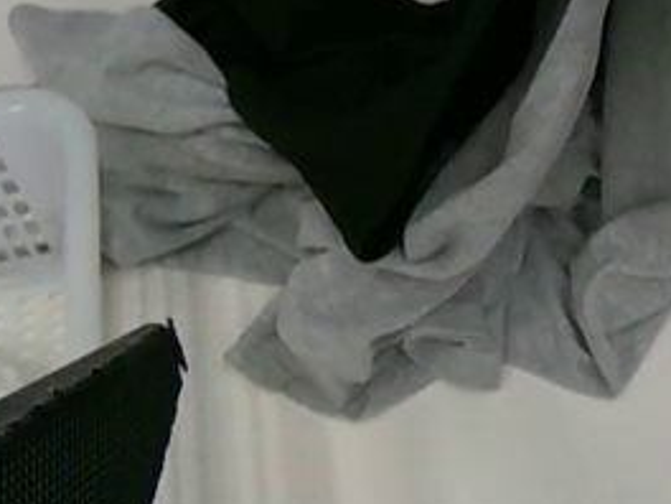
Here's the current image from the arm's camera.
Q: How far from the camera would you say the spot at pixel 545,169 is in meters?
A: 0.371
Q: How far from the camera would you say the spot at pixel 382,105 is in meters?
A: 0.382
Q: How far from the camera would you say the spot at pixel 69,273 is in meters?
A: 0.416
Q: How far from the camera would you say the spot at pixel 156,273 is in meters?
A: 0.533
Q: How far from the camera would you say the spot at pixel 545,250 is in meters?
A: 0.490
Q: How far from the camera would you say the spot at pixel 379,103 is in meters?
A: 0.383
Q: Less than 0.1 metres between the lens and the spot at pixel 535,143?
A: no
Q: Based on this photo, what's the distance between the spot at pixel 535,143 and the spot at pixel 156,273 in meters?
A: 0.243
